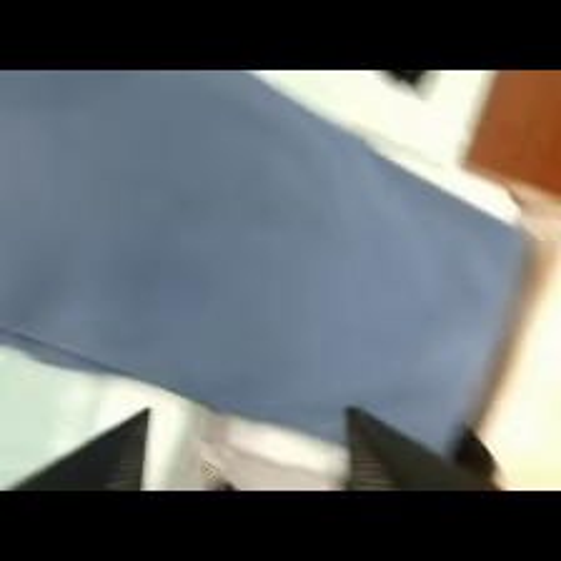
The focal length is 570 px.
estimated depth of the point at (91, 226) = 36.0 centimetres
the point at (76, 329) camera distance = 37.4 centimetres
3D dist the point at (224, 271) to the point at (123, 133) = 10.6 centimetres
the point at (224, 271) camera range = 38.0 centimetres
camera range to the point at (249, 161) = 36.5 centimetres
